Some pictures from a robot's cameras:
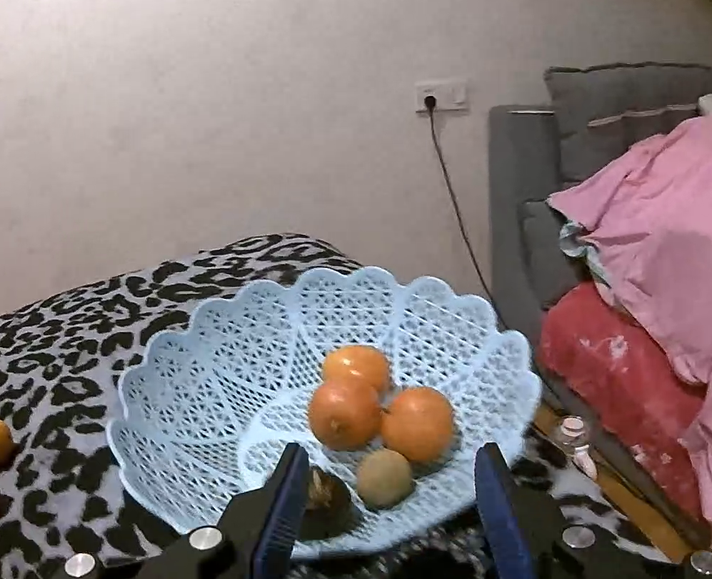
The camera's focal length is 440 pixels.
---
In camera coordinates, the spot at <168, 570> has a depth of 6.2 centimeters.
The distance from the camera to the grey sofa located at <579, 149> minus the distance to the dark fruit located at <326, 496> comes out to 98.2 centimeters.
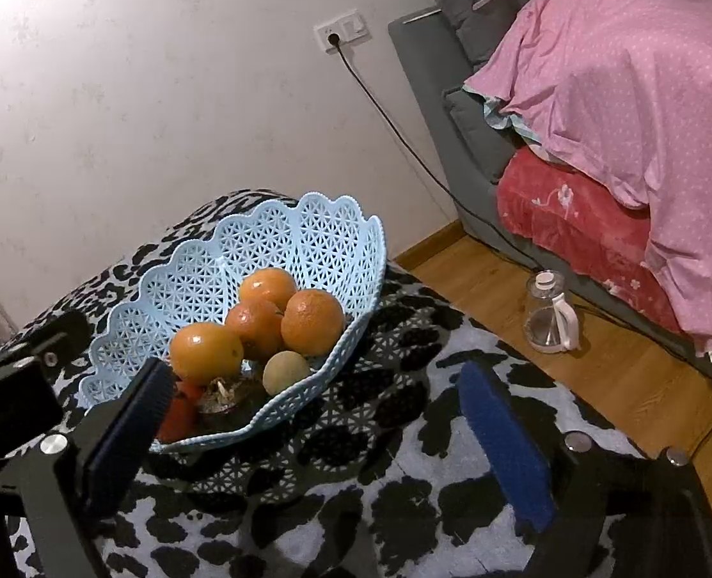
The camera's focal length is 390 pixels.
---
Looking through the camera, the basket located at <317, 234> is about 28.6 centimeters away.
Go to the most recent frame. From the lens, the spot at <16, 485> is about 5.0 centimeters away.
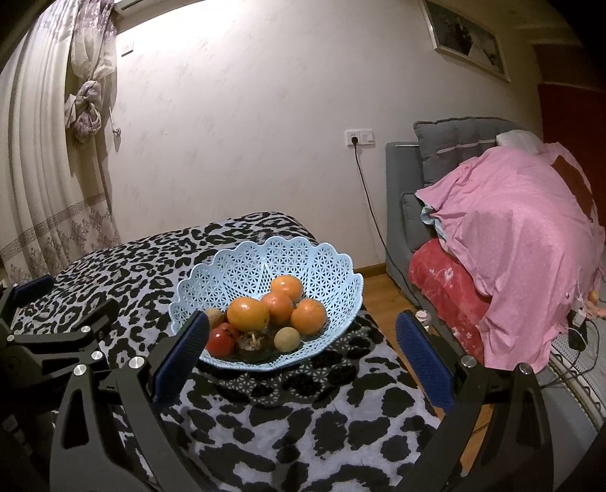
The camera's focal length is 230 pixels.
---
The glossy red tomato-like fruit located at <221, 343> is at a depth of 19.8 centimeters.
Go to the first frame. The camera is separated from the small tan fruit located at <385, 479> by 18.7 centimeters.
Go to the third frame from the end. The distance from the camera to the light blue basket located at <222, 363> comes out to 27.5 centimeters.
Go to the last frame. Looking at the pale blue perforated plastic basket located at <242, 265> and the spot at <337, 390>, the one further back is the pale blue perforated plastic basket located at <242, 265>.
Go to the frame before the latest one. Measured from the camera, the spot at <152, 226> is 113.6 centimeters away.
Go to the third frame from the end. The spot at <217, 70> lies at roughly 104.2 centimeters from the camera.
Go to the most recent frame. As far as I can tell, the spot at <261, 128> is 109.4 centimeters from the camera.
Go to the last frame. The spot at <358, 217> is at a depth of 138.2 centimeters.
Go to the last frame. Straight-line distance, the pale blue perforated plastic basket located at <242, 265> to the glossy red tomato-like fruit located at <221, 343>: 14.9 centimeters.
